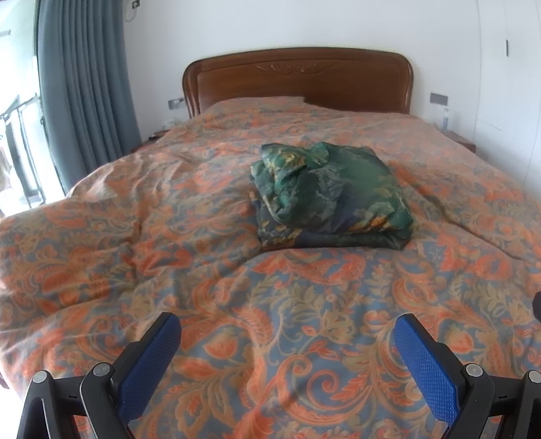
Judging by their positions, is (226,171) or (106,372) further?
(226,171)

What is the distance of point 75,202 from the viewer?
0.43 m

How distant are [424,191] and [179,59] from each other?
2084mm

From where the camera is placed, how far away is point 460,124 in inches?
70.87

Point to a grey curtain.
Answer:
(81, 64)

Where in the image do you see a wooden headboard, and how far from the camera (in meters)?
(296, 80), 1.678 meters

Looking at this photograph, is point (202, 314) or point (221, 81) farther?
point (221, 81)

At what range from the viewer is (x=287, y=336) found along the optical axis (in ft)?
0.85

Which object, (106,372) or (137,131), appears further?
(137,131)

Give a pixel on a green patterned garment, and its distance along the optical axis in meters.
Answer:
(330, 194), 0.353 meters

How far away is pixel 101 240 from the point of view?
1.315 feet

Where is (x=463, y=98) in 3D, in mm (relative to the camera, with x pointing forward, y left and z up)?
(1669, -1735, 1180)

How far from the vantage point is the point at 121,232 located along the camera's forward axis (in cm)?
44.6

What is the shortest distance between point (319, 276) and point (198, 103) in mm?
1876

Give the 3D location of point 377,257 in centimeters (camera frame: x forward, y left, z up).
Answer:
(35.3, -15.7, -5.5)

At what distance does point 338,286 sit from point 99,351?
12.63 inches

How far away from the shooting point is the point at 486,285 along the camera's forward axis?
0.27 metres

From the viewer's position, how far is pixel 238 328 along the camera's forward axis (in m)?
0.28

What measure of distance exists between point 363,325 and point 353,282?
68 mm

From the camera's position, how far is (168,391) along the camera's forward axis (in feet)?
0.70
